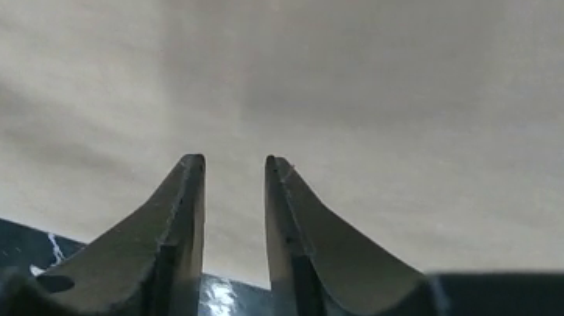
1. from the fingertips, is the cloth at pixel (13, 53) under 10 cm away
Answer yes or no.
yes
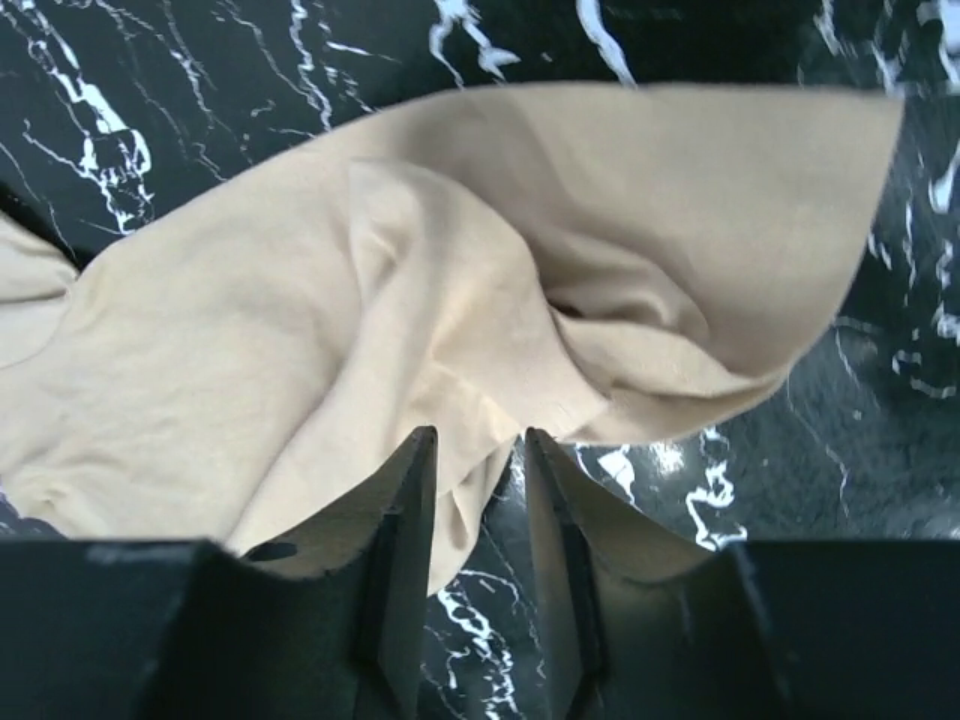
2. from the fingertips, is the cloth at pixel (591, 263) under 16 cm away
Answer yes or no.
yes
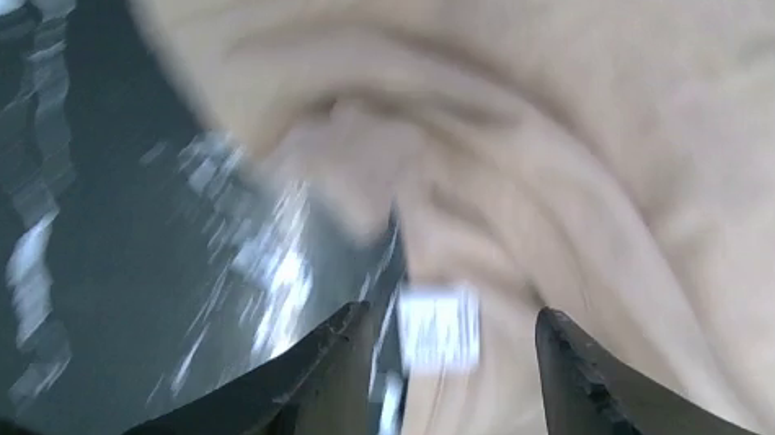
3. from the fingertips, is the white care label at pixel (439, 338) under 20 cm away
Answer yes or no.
yes
